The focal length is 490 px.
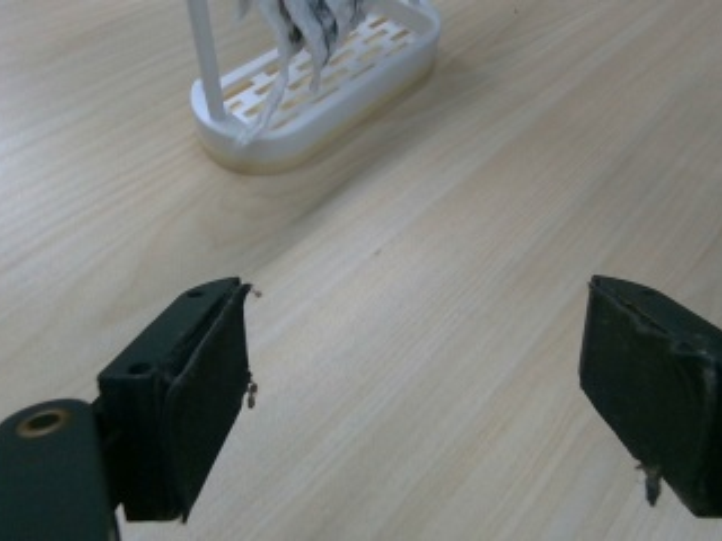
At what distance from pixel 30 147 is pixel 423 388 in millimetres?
225

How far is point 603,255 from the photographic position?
239 millimetres

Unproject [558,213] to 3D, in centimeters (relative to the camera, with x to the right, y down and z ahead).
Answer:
(10.3, -3.0, 25.2)

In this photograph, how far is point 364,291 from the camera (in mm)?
217

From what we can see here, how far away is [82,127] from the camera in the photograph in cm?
25.8

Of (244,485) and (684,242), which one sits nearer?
(244,485)

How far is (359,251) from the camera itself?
0.23m

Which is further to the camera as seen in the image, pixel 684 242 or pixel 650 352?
pixel 684 242

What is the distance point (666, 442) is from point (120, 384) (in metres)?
0.07

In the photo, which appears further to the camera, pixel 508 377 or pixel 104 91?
pixel 104 91

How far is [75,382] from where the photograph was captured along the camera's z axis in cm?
18.7

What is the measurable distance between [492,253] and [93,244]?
18.3cm

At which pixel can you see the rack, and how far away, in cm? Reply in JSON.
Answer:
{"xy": [314, 84], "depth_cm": 21.0}

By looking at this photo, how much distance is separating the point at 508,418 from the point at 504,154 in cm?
14.9

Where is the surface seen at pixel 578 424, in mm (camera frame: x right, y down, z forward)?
(87, 62, 192)

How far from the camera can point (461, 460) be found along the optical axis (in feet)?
0.59

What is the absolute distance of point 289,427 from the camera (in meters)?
0.18

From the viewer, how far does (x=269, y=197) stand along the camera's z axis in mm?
242
